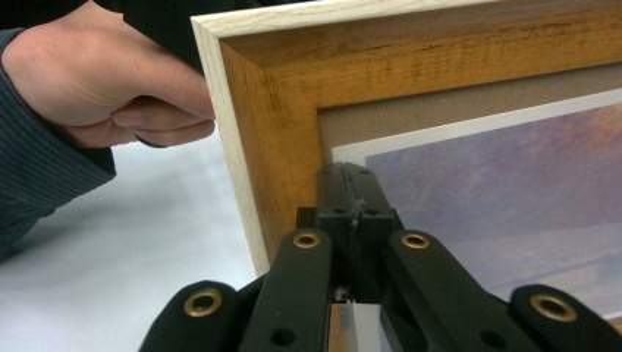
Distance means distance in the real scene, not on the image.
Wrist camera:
Input: What is the distance between the spot at [239, 16] and the spot at [81, 200], measured point to point? Roughly is fine.
Output: 261 mm.
Input: How far would I have to move to get from the spot at [251, 223] to the spot at [342, 103] in a straight line? Roughly is fine.
Output: 58 mm.
Input: Is the separation between the spot at [116, 153] and the camera under 100 mm? Answer yes or no.
Output: No.
